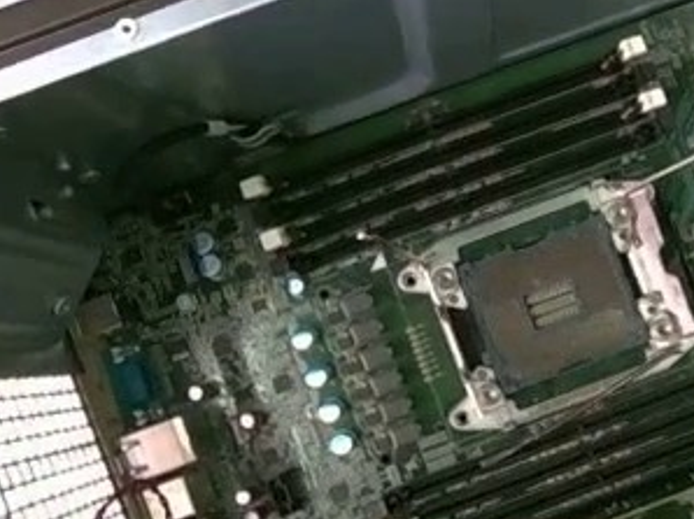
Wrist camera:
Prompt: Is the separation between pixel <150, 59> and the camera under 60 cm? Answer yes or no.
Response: yes

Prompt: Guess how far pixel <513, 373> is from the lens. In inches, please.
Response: 13.3

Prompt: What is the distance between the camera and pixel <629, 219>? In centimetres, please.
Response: 33.4

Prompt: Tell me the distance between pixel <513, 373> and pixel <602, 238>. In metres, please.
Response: 0.061

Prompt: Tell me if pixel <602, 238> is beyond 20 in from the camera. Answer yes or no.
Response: no

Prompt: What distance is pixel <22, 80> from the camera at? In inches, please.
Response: 8.6

